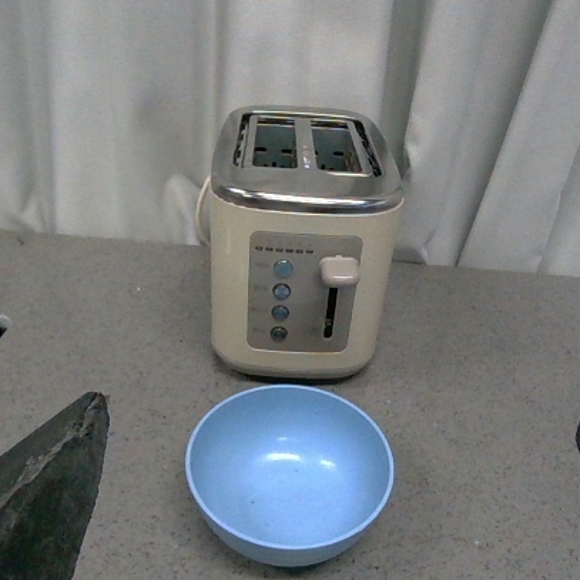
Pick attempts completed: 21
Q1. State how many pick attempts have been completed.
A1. 21 attempts

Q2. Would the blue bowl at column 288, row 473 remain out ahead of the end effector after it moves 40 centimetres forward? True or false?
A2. false

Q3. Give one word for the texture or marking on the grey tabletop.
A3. Speckled

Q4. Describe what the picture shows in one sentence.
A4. A cream toaster with a metal top stands on a grey surface behind an empty blue bowl, with a pale curtain in the background.

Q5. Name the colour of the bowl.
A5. Light blue

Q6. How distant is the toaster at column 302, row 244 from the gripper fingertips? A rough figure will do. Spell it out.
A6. thirty-three centimetres

